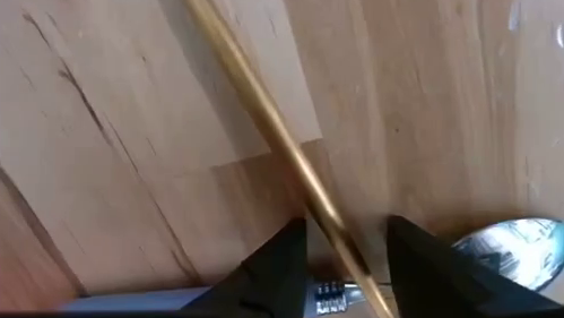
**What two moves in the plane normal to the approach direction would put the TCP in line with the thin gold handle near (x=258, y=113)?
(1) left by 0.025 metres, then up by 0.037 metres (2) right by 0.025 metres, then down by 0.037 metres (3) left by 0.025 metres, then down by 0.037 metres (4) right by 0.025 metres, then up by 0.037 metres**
(1)

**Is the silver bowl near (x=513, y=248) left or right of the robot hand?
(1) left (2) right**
(2)

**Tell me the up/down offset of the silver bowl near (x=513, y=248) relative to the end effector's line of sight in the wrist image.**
Down by 0.001 metres

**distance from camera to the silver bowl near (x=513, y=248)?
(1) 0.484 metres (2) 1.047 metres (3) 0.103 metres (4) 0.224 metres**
(3)

